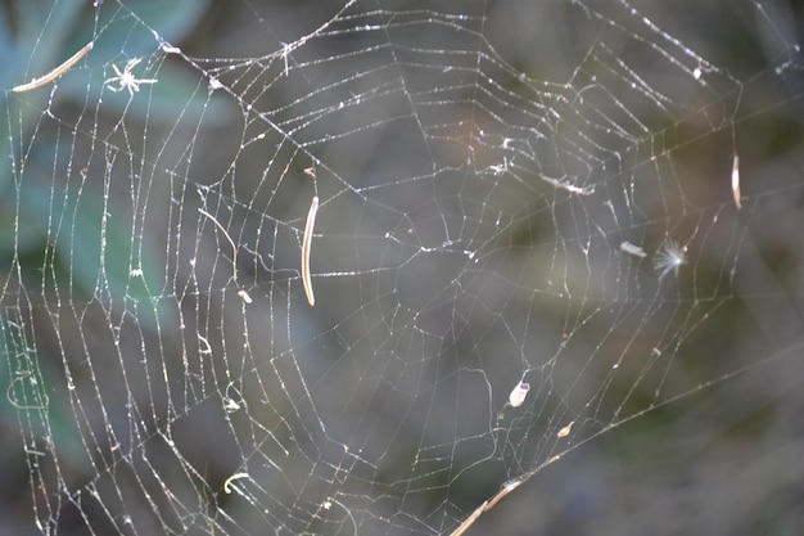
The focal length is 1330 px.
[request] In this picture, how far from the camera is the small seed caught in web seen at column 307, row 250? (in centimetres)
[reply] 22.8 centimetres.
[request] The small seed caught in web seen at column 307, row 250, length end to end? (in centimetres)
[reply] 1.9 centimetres.
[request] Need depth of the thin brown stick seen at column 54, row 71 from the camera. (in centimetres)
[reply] 19.9 centimetres.
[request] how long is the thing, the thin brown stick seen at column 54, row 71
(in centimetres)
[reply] 1.4 centimetres.
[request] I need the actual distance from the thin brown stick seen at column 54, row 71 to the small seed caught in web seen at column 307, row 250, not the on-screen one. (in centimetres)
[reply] 5.3 centimetres.
